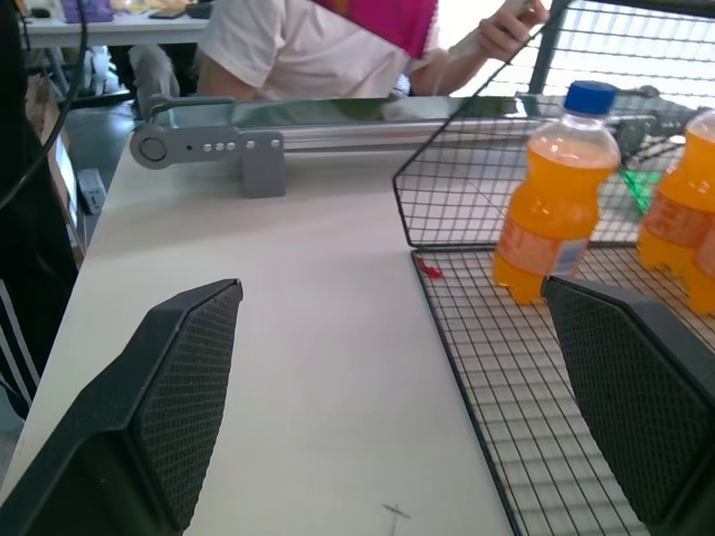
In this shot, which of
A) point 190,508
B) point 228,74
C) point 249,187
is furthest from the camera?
point 228,74

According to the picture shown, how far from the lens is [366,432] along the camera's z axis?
249 millimetres

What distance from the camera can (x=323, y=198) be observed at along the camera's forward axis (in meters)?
0.471

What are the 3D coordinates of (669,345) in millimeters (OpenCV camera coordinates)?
(47, 12, 65)

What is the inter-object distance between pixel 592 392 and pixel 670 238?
36.1 cm

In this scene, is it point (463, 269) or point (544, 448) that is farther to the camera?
point (463, 269)

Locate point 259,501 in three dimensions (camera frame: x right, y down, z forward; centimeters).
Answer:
(-4.6, 11.6, 21.5)

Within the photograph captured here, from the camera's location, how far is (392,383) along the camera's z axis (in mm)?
277

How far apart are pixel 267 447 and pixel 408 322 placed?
134 mm

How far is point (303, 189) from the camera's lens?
0.486 metres

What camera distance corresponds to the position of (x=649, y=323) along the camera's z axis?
0.228 ft

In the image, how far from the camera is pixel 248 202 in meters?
0.458

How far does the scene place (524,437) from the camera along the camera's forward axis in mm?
250

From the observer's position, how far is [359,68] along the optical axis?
0.804 m

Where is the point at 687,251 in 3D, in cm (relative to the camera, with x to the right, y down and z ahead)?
(27.6, -1.2, 36.0)

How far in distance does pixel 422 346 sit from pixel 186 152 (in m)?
0.289

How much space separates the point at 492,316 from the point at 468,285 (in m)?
0.038

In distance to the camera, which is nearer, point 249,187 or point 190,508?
point 190,508

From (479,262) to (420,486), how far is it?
0.212 m

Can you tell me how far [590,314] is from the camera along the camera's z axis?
0.269 ft

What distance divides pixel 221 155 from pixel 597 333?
1.341 ft

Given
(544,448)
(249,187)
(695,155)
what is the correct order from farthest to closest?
(249,187), (695,155), (544,448)

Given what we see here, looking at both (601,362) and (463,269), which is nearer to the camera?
(601,362)
